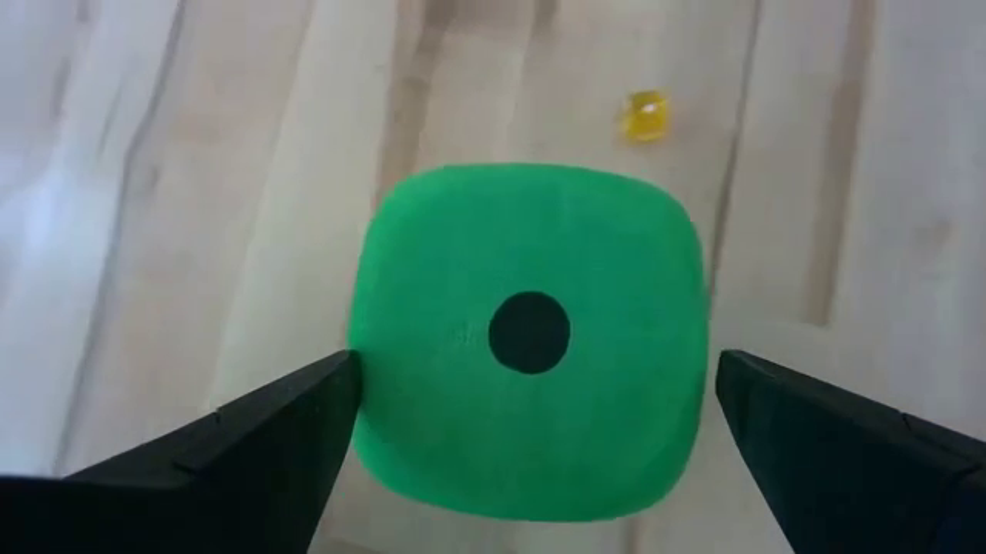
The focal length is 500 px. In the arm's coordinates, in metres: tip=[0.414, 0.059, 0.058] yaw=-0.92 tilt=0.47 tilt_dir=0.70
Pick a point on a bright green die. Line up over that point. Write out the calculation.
Bright green die: pixel (524, 339)
Spot straight below the gripper: (543, 368)
Offset right in the picture ≈ -0.004 m
Offset up in the picture ≈ 0.006 m
Picture right, in the arm's axes = (cos(yaw), sin(yaw)) = (cos(-0.92), sin(-0.92)) = (0.606, -0.796)
Picture up, in the arm's axes = (-sin(yaw), cos(yaw)) = (0.796, 0.606)
Move = offset right · picture right + offset up · picture up = -0.004 · (0.606, -0.796) + 0.006 · (0.796, 0.606) = (0.002, 0.007) m
Target = tip + move = (0.414, 0.059) + (0.002, 0.007) = (0.416, 0.066) m
Length of the move = √(0.002² + 0.007²) = 0.007 m
Already lined up (within 0.02 m)? 0.007 < 0.02, so yes
